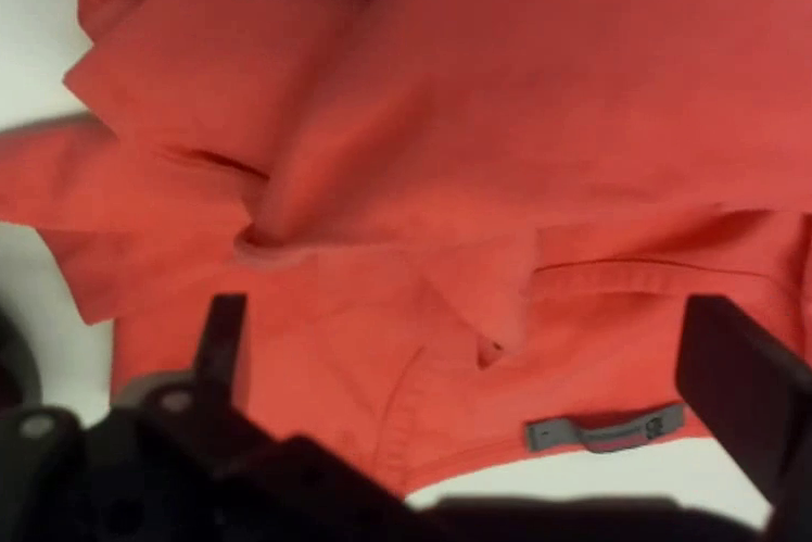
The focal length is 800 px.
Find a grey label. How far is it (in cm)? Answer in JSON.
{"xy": [605, 437], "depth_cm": 33.6}
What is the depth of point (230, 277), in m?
0.304
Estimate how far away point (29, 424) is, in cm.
10.7
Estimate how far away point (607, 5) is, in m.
0.232
